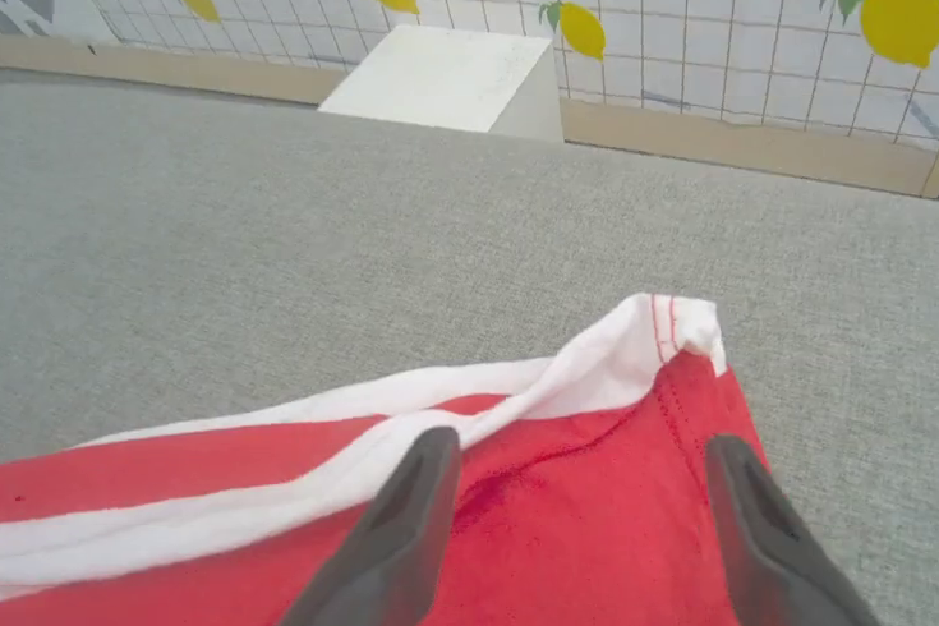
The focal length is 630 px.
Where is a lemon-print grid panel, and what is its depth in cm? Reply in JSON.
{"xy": [762, 21], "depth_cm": 64.5}
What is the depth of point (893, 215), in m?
0.25
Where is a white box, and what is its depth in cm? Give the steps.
Pixel: (442, 81)
Edge pixels: (359, 65), (558, 92)
Size in the image = sqrt((558 - 359)^2 + (92 - 65)^2) = 201 px
Real size: about 24.5 cm
Depth = focal length * real size / size in the image = 630 * 24.5 / 201 = 76.8 cm
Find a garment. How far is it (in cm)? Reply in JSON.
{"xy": [570, 597], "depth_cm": 15.6}
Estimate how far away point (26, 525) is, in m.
0.17
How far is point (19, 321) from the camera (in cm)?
24.9
